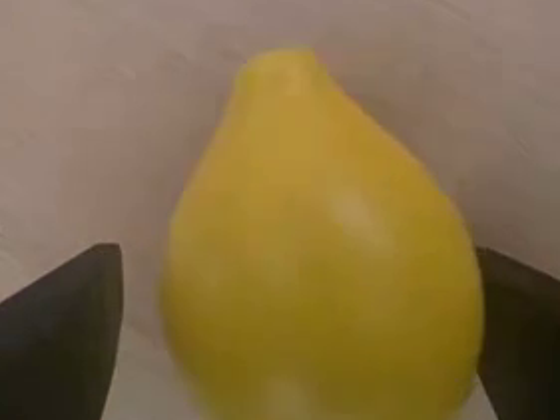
Distance (the yellow toy lemon located at column 321, row 273, point column 471, row 419) - 5 cm.
point column 305, row 0 vs the yellow toy lemon located at column 321, row 273 closest - The yellow toy lemon located at column 321, row 273.
point column 202, row 86 z distance from camera - 11 cm.
lens-to-point column 164, row 138 distance - 11 cm.
estimated 3D distance, point column 202, row 86 to point column 319, row 277 - 5 cm.
distance from camera to point column 417, row 401 - 8 cm.
point column 319, row 277 depth - 8 cm.
